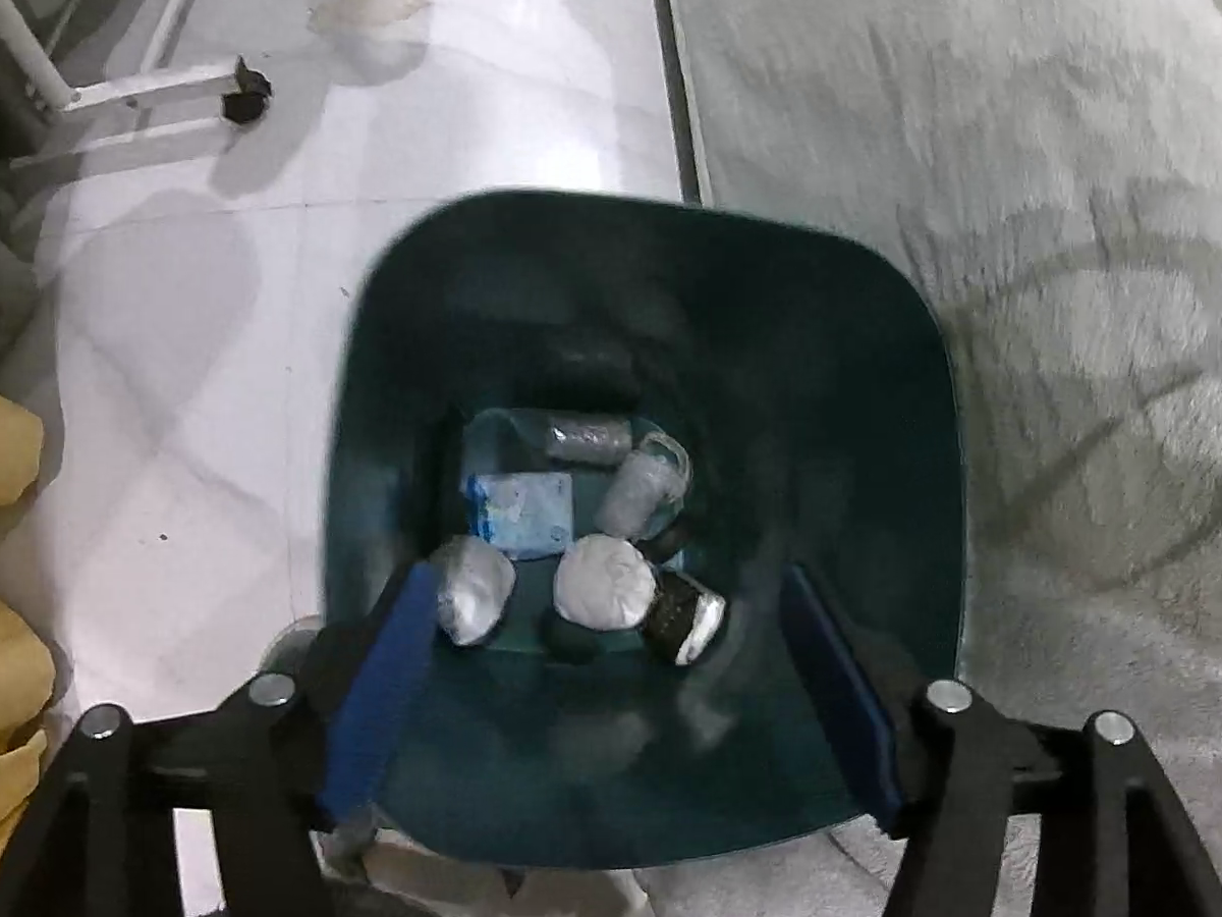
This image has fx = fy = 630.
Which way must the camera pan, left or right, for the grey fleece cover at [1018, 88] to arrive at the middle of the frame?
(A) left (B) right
(B)
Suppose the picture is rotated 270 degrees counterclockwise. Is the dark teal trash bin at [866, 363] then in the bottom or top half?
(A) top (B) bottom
(B)
